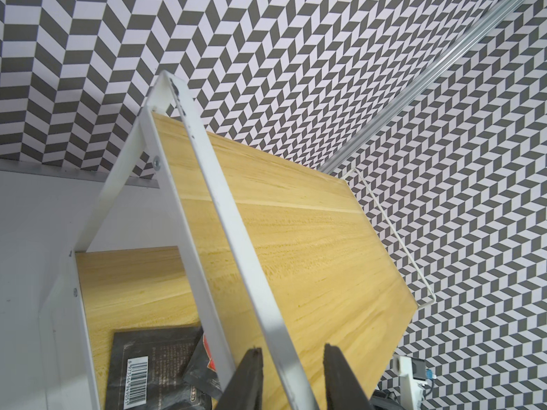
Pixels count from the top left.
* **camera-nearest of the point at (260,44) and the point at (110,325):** The point at (110,325)
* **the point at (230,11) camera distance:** 35cm
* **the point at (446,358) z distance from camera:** 65cm
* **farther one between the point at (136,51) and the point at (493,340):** The point at (493,340)
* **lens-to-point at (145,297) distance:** 24cm
